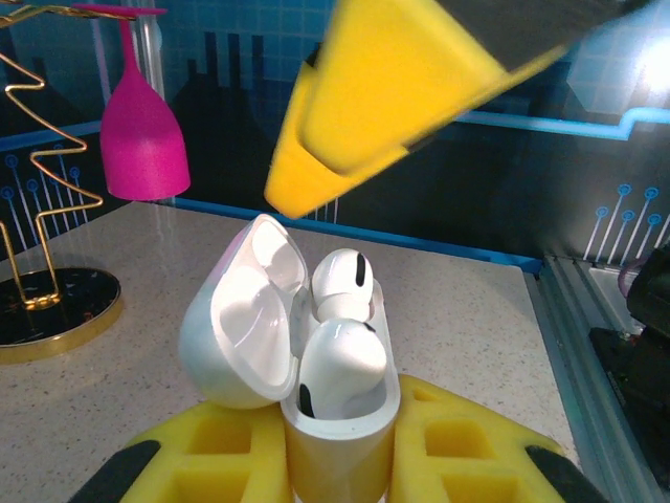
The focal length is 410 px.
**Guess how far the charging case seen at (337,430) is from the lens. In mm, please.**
64mm

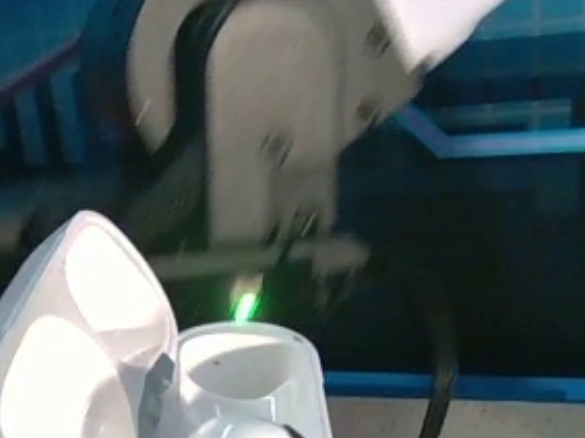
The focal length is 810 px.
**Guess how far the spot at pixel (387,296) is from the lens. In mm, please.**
757mm

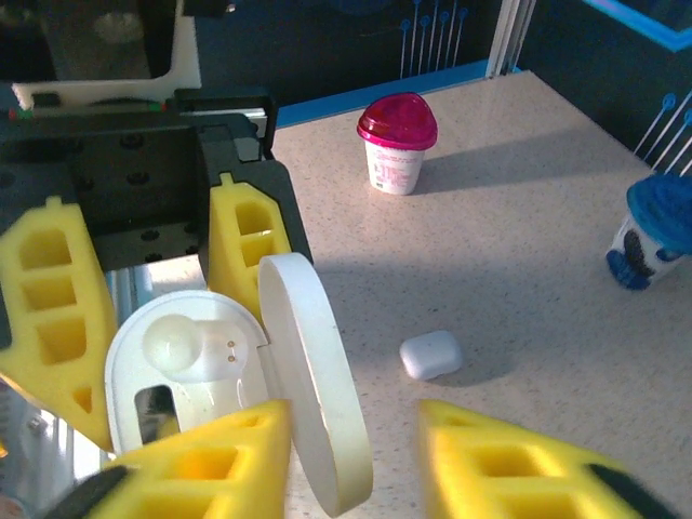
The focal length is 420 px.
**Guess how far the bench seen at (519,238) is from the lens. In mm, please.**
535mm

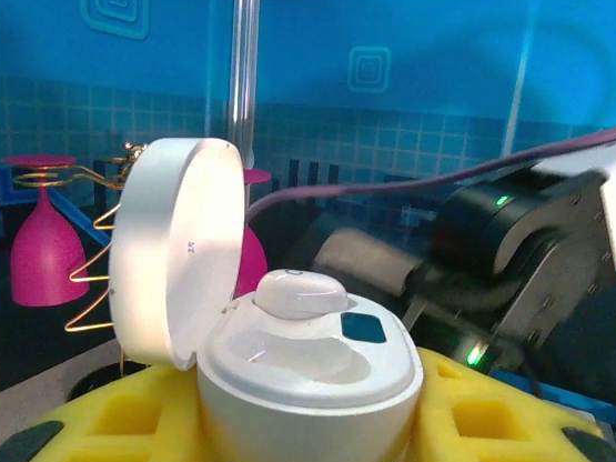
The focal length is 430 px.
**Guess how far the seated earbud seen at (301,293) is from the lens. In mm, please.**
80mm

